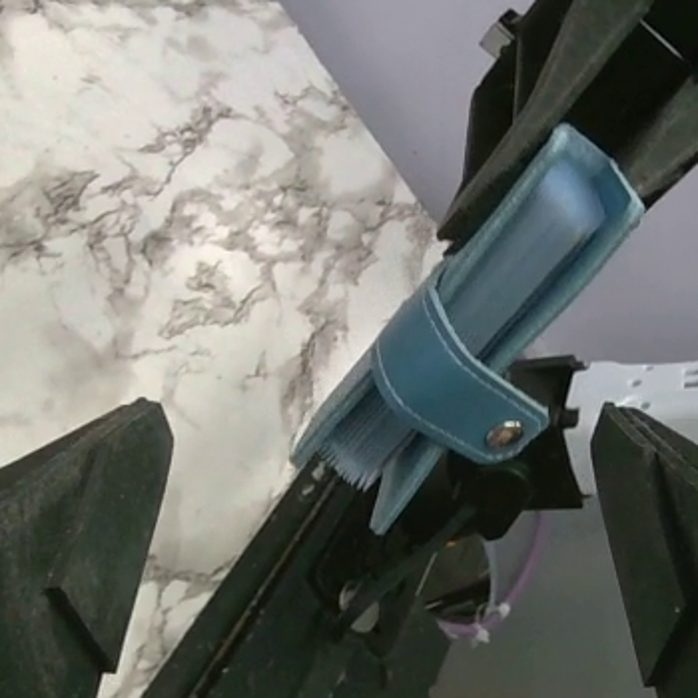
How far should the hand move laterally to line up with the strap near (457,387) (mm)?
right by 16 mm
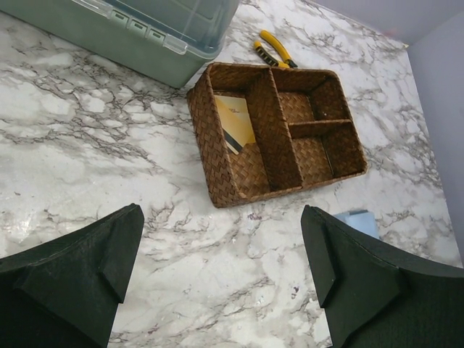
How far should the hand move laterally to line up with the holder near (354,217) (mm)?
right by 230 mm
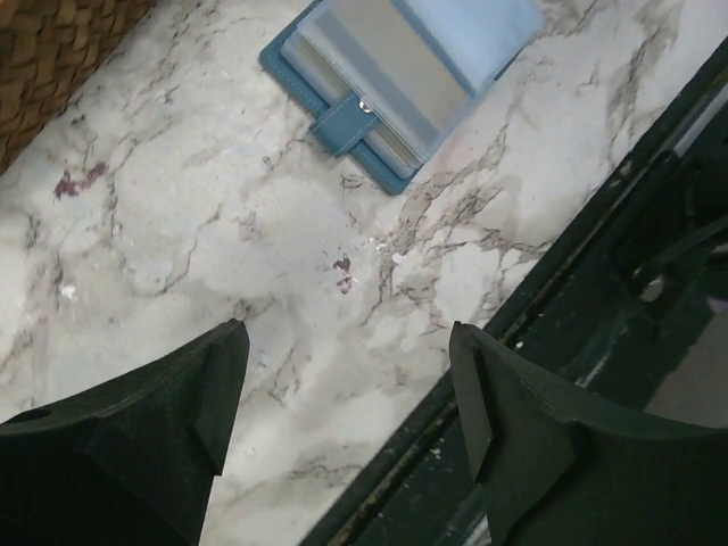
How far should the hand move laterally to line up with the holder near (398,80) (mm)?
right by 23 mm
